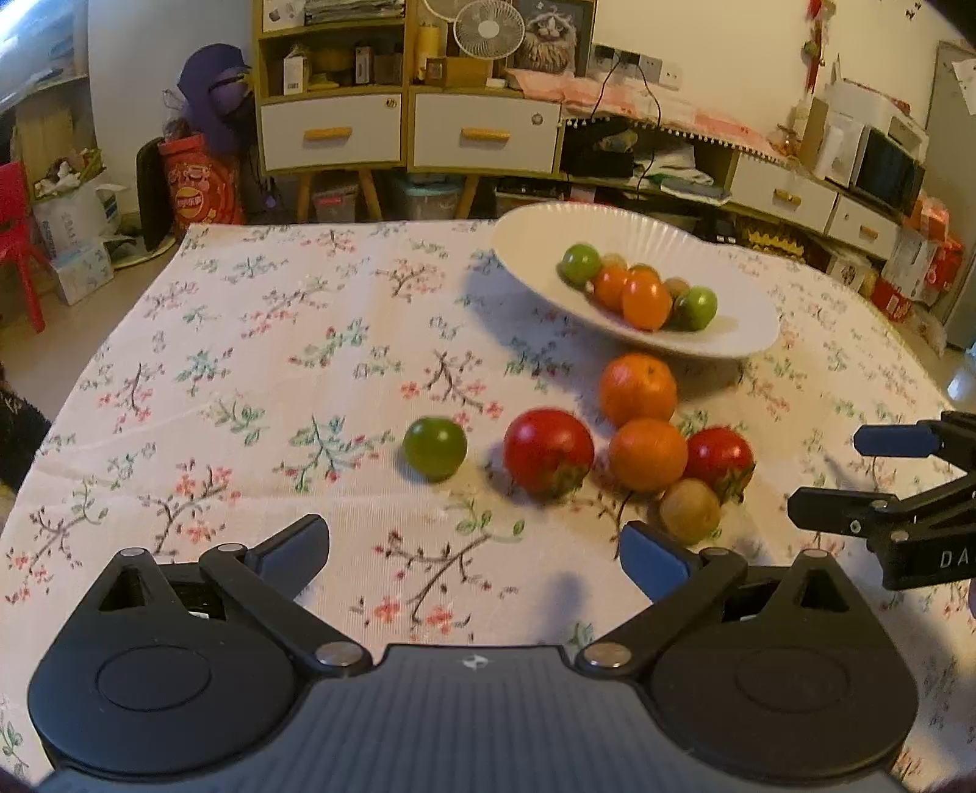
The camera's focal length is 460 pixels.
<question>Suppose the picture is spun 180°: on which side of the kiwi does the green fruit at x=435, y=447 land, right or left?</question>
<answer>Right</answer>
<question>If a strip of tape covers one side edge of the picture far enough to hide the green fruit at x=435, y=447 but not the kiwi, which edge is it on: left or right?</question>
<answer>Left</answer>
